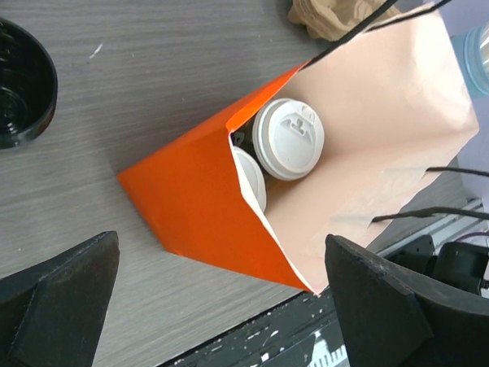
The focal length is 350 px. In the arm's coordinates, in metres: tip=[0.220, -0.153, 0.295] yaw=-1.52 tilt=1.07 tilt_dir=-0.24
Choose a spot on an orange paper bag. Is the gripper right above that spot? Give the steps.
Orange paper bag: pixel (383, 89)
Spot straight below the gripper: (106, 240)
Error right in the image ≈ 0.204 m
Error up in the image ≈ 0.138 m
Image right, in the arm's axes = (cos(yaw), sin(yaw)) = (cos(-1.52), sin(-1.52)) = (0.051, -0.999)
Image up, in the arm's axes = (-sin(yaw), cos(yaw)) = (0.999, 0.051)
Move = error right · image right + error up · image up = 0.204 · (0.051, -0.999) + 0.138 · (0.999, 0.051) = (0.148, -0.197) m
Target = tip + move = (0.220, -0.153) + (0.148, -0.197) = (0.368, -0.350) m
Distance to move = √(0.148² + (-0.197)²) = 0.246 m
Lined up (within 0.02 m)? 0.246 ≥ 0.02, so no
